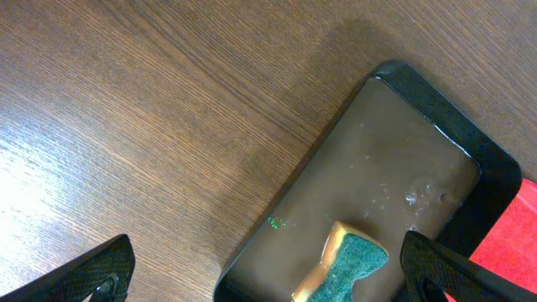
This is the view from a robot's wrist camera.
Estimate how far the sponge at (346, 267) sits to the left or right of the gripper tips.
A: 0.073 meters right
B: 0.073 meters left
A
What's the forward offset of the sponge at (346, 267) from the fingertips along the tool axis?
A: 0.016 meters
B: 0.030 meters
C: 0.058 meters
D: 0.110 meters
D
up/down in my cam frame to face the sponge at (346, 267)
A: up
B: down
B
